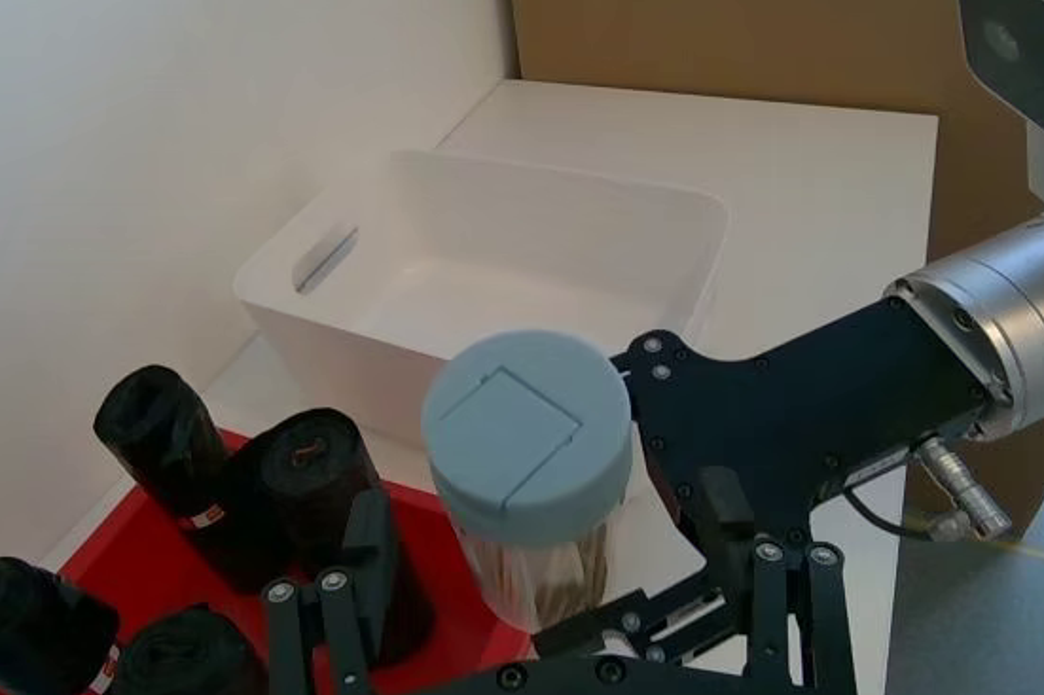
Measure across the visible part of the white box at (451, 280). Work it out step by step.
True size ≈ 29.6 cm
Opposite edges: (277, 348), (689, 189)
Size in the image = √((689 - 277)² + (348 - 189)²) = 442 px
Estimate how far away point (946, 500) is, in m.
1.084
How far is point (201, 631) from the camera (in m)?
0.258
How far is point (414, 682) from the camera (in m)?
0.392
